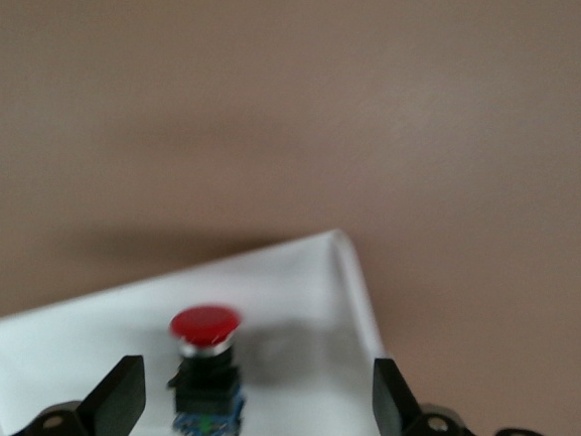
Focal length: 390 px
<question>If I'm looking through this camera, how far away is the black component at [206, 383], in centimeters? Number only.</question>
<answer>21.8</answer>
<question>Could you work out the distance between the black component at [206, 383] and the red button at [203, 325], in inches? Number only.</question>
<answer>1.3</answer>
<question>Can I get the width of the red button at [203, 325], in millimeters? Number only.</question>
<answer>38</answer>
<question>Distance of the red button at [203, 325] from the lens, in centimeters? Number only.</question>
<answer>22.1</answer>
